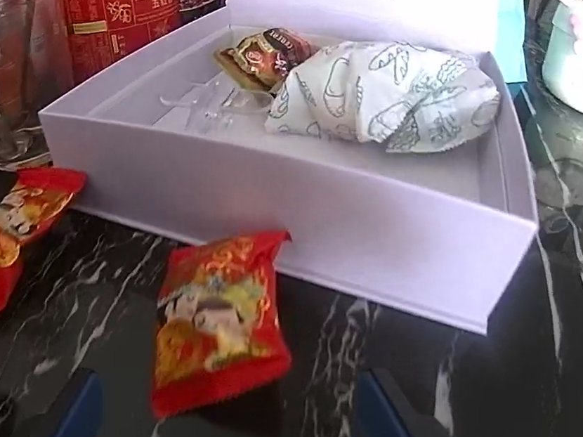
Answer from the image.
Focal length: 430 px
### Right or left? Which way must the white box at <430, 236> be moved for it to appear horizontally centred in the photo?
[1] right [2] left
[2]

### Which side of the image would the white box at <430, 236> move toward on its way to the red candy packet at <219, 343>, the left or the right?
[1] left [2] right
[1]

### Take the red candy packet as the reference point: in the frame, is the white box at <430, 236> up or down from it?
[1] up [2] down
[1]

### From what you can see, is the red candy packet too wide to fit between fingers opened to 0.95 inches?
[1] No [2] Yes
[2]

